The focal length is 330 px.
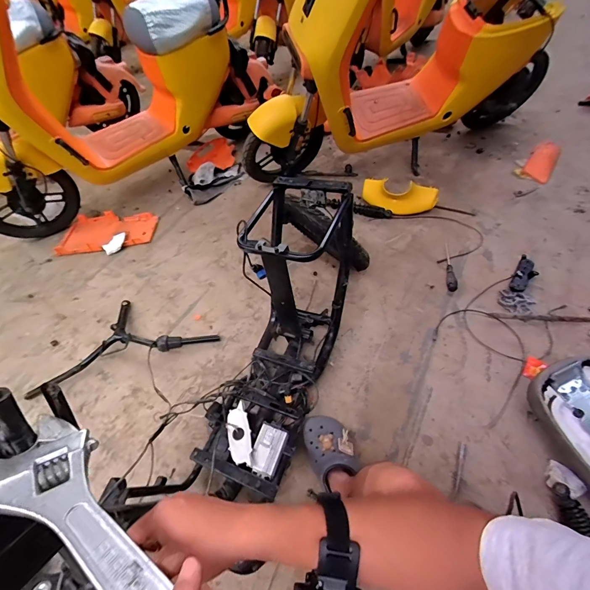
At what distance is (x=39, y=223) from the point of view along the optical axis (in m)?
1.433

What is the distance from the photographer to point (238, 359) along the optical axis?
1.013 metres

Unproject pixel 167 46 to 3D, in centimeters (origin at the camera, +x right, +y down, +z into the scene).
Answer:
(-47.6, -92.5, 122.8)

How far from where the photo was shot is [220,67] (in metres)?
1.445

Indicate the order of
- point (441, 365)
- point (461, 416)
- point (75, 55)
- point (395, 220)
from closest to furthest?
point (461, 416), point (441, 365), point (395, 220), point (75, 55)

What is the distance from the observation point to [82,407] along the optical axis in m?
0.951

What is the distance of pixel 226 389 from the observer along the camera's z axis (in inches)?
34.16

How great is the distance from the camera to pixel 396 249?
4.086ft

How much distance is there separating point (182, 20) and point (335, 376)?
4.465ft

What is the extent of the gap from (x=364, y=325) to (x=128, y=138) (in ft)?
4.261

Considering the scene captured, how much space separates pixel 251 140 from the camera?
1311 millimetres

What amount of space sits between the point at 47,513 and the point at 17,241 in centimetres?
167.5

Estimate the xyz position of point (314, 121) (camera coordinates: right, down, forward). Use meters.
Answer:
(0.076, -0.673, 1.278)

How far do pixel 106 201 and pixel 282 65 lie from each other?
148.8 cm

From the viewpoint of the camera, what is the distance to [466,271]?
1.145 m

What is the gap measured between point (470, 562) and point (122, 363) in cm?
103.0

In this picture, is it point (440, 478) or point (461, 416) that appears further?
point (461, 416)

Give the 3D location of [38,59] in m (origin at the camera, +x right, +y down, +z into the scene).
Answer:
(-1.181, -1.084, 1.516)

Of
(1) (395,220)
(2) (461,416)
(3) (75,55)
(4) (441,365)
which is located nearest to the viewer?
(2) (461,416)

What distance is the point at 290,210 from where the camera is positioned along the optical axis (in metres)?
0.937

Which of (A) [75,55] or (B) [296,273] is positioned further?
(A) [75,55]

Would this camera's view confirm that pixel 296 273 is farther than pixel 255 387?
Yes

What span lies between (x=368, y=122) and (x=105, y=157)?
3.701 ft
